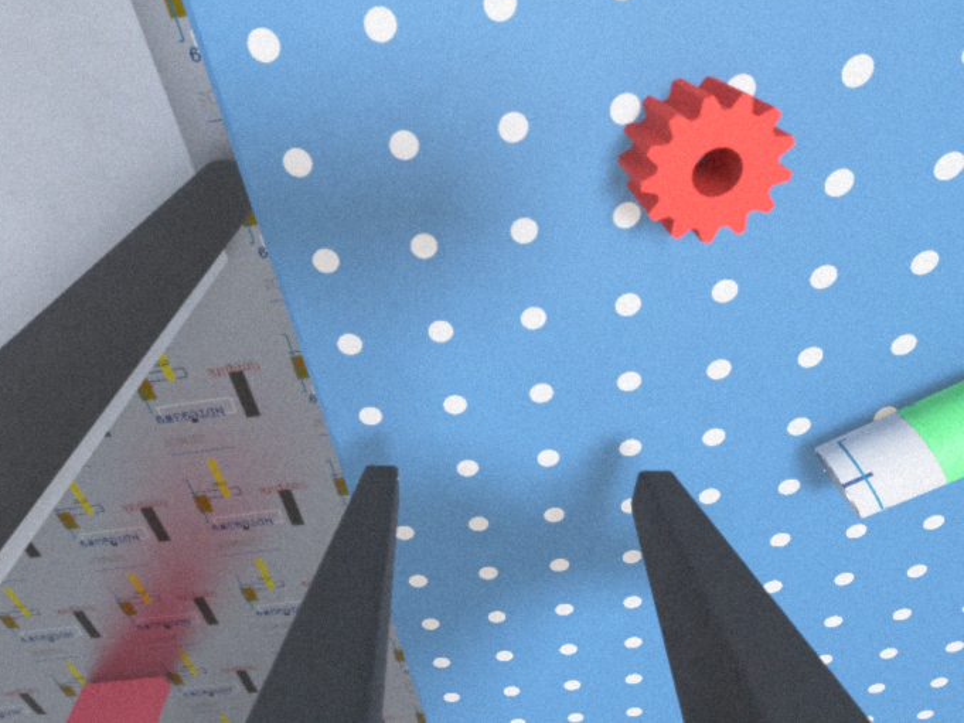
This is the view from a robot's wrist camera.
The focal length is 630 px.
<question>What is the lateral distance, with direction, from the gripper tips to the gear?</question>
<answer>33 mm right</answer>
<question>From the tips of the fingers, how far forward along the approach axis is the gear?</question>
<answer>13 mm</answer>
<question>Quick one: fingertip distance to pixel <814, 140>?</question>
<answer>90 mm</answer>
